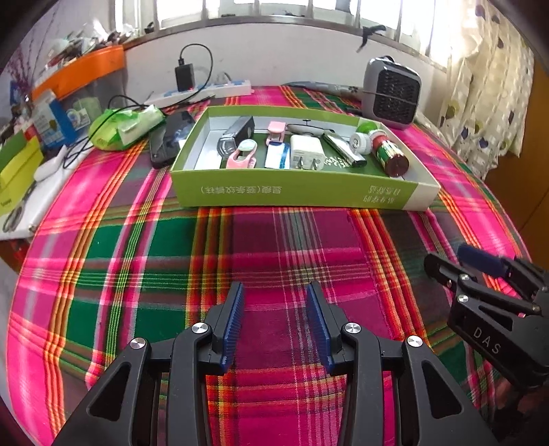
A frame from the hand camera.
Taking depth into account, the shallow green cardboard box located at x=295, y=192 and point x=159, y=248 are 4.4 inches apart.
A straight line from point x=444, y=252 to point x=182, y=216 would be 9.3 inches long.
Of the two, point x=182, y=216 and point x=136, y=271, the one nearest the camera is point x=136, y=271.
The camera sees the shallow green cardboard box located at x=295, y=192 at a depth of 6.0 inches.
